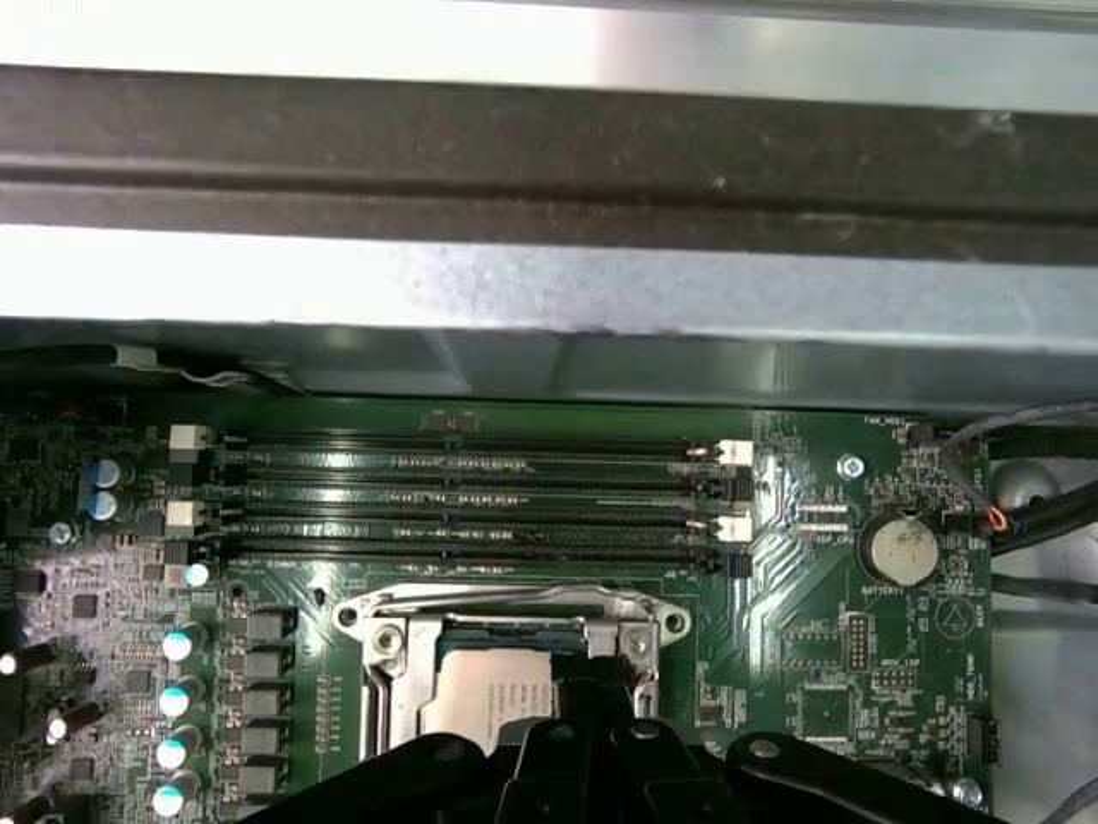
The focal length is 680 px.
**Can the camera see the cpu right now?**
yes

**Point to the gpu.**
I can't see the gpu here.

